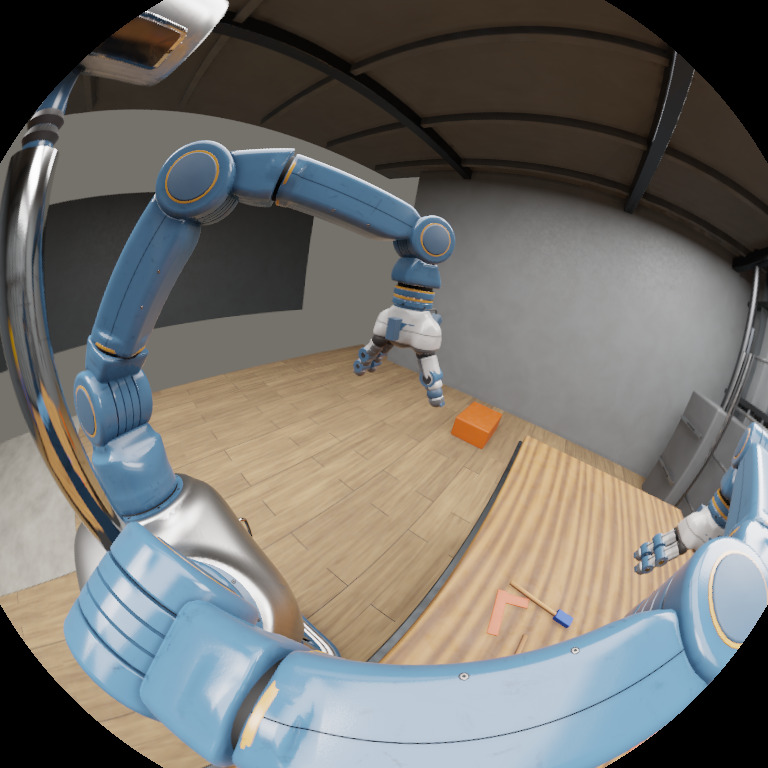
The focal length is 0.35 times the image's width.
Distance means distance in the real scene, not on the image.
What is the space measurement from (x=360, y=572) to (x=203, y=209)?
63.14 inches

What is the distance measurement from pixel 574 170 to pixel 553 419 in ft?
10.111

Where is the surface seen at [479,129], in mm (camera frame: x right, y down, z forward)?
(947, -2525, 1662)

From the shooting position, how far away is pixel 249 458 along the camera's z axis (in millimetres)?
1863

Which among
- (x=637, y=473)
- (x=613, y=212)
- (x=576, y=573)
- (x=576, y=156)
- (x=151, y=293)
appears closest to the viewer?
(x=151, y=293)

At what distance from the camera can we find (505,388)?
333.3cm

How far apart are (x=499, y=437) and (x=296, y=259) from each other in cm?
666.8

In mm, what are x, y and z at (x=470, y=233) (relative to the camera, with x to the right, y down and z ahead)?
(1163, -2024, 3069)

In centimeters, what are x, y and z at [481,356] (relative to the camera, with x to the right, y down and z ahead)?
(132.4, -37.3, 344.9)

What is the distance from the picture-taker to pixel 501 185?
2583 millimetres

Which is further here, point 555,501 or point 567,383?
point 567,383

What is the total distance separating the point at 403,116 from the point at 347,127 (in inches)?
35.55

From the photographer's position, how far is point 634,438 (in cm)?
227.1

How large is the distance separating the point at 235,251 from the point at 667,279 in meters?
7.859

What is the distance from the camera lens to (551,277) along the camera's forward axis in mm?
2601

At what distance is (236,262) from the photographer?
5.261 meters

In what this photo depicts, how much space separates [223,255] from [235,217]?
3.140 ft

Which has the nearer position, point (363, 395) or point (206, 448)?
point (206, 448)

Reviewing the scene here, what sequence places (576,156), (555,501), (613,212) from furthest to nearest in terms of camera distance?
(613,212), (576,156), (555,501)

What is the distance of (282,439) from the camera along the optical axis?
7.107 feet

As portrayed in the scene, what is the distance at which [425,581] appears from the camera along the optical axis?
1.210m

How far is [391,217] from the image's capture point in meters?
0.285

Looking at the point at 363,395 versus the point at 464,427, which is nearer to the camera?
the point at 464,427
